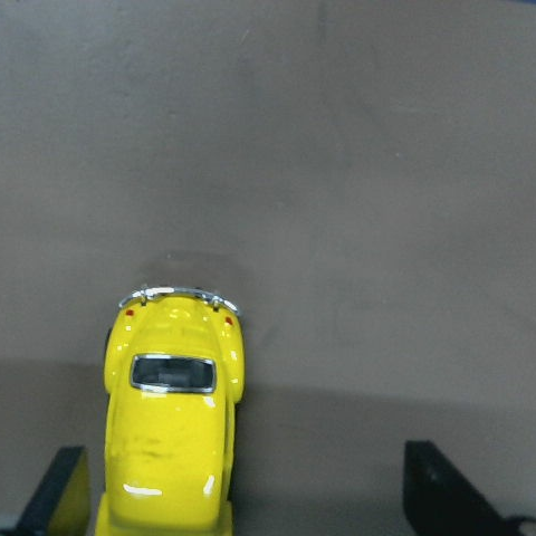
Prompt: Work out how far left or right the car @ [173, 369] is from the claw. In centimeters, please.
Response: Just about 2.1 centimeters left.

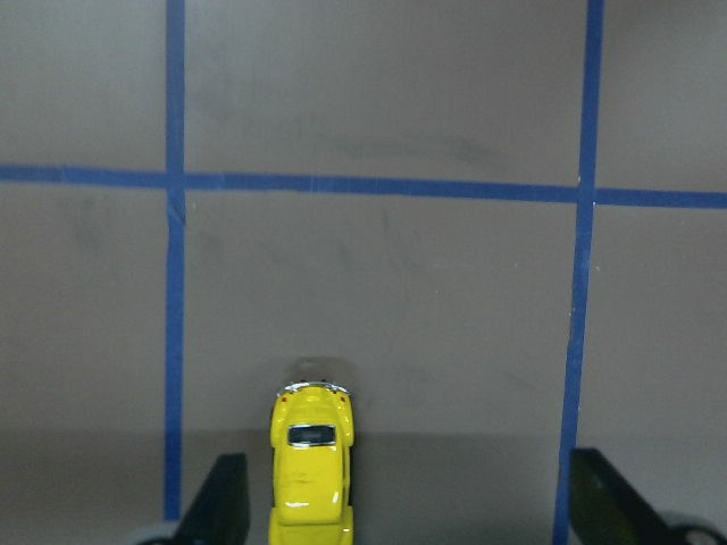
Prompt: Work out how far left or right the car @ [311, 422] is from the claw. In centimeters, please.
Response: Just about 4.1 centimeters left.

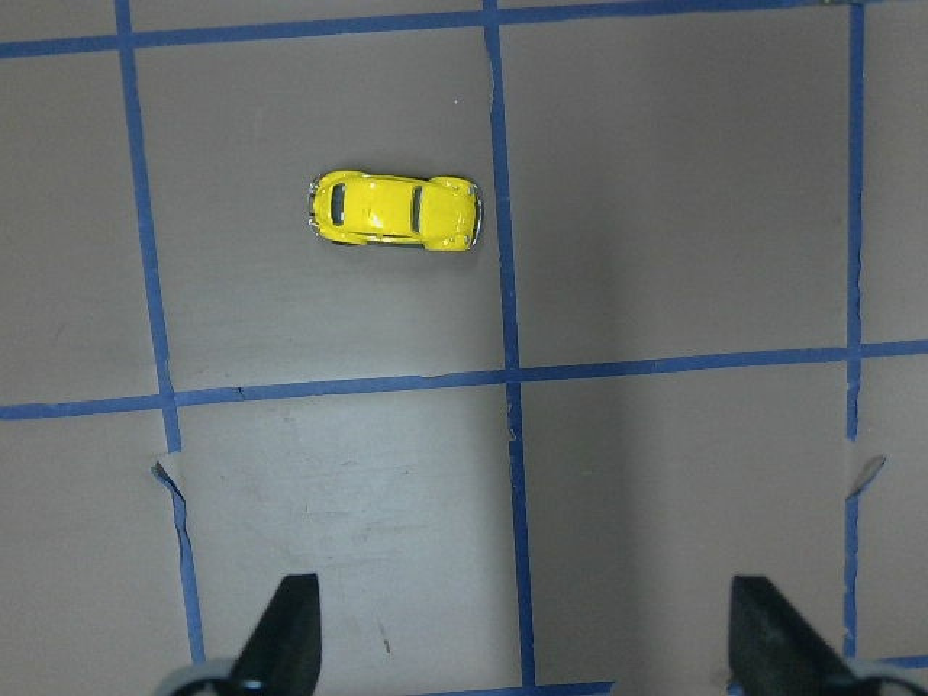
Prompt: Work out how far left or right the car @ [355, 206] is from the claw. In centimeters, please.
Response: Just about 8.4 centimeters left.

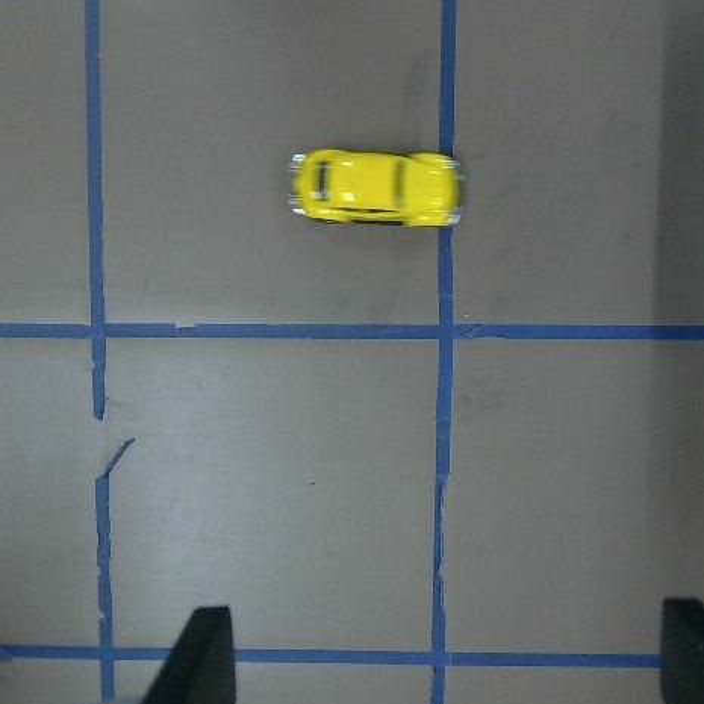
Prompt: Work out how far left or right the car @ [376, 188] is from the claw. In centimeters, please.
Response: Just about 2.3 centimeters left.

